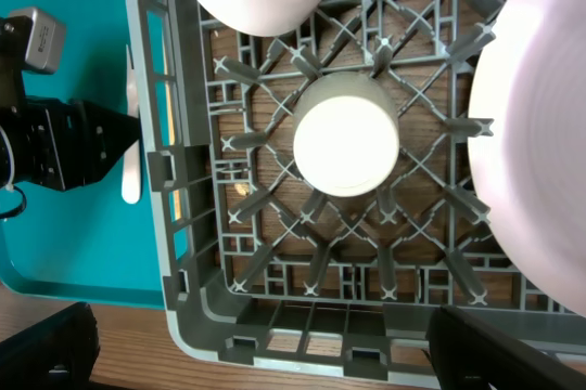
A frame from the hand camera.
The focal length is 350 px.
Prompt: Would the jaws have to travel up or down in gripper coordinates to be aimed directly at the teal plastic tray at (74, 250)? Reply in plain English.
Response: To aim directly at the teal plastic tray at (74, 250), the end effector must shift, in its own frame, down.

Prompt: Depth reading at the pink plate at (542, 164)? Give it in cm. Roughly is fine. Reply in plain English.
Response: The pink plate at (542, 164) is at a depth of 25 centimetres.

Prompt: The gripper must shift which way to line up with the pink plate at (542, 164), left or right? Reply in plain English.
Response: The pink plate at (542, 164) lies to the gripper's right.

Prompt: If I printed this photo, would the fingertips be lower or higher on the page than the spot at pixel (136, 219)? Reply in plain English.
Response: The fingertips are lower in the photo.

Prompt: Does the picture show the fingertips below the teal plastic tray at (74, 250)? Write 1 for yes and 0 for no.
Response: 1.

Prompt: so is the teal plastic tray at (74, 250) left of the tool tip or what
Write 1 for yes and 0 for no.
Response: 1

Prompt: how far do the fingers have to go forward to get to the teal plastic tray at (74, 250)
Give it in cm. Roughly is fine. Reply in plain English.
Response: The fingertips would come level with the teal plastic tray at (74, 250) after a forward move of 28 centimetres.

